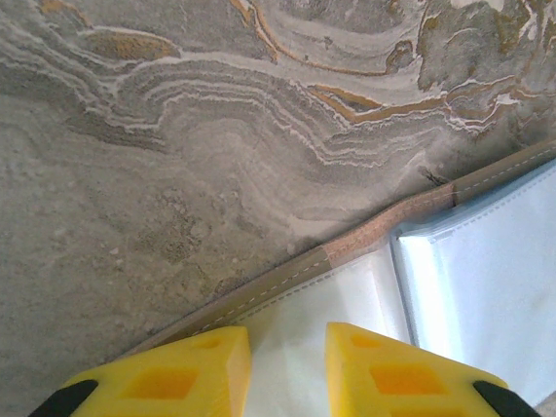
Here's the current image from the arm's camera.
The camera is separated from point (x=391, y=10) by 0.093 m.
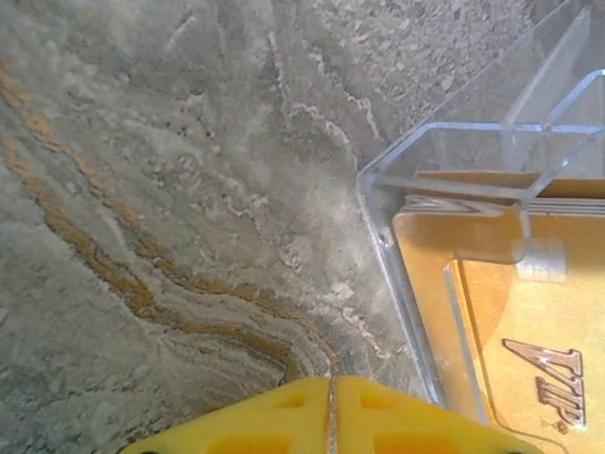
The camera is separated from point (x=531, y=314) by 0.089 m.
